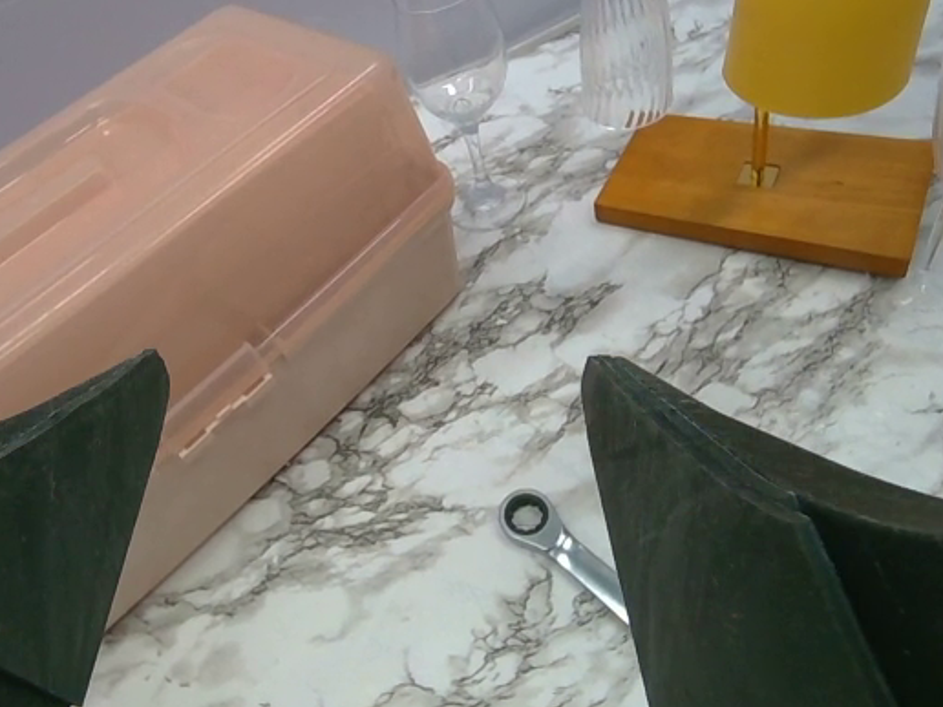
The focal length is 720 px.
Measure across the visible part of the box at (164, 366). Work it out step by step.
Physical size ≈ 26.9 cm
Endpoints: (18, 141), (249, 496)
Apparent size = sqrt((249 - 18)^2 + (496 - 141)^2) = 424 px
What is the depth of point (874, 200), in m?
0.489
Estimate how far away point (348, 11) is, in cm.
69.0
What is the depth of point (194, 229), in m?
0.370
